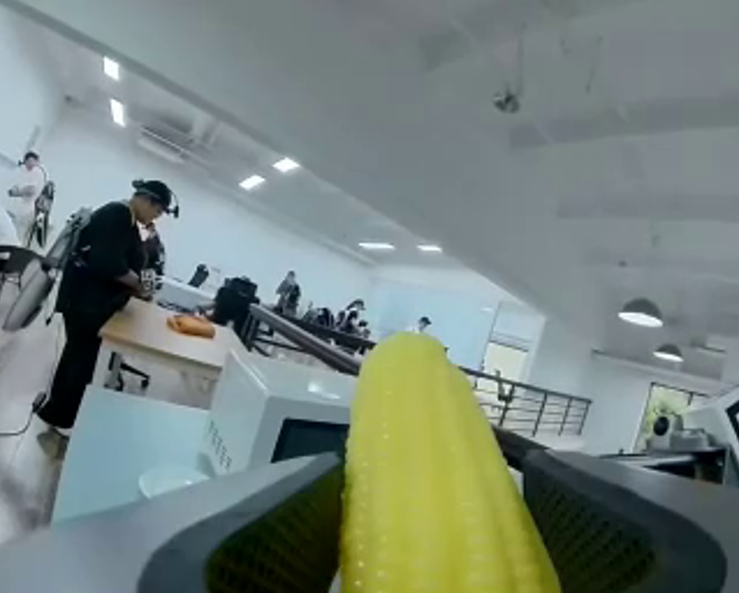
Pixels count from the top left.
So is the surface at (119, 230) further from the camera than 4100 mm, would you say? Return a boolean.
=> False
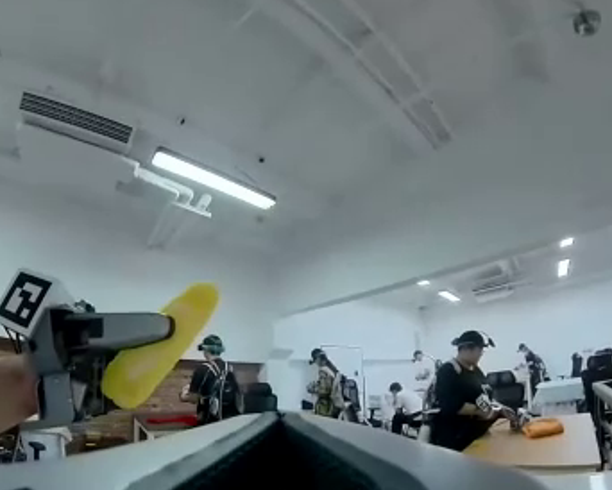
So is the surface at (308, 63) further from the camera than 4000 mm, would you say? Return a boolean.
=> False
